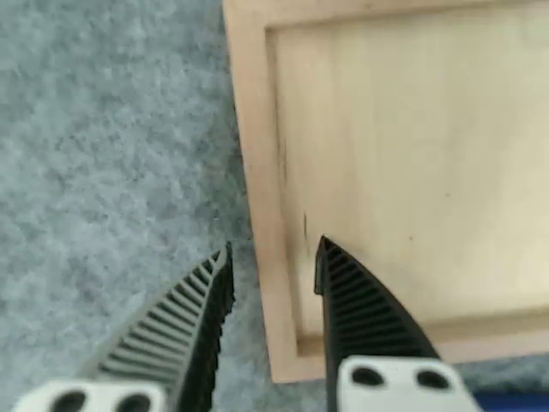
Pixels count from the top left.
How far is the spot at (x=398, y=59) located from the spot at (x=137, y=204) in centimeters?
8.3 cm
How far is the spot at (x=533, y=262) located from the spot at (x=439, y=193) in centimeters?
4.0 cm
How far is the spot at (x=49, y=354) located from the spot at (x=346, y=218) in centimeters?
9.9 cm
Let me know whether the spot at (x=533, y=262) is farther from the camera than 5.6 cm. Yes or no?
yes
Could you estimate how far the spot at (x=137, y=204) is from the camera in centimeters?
11.3 cm
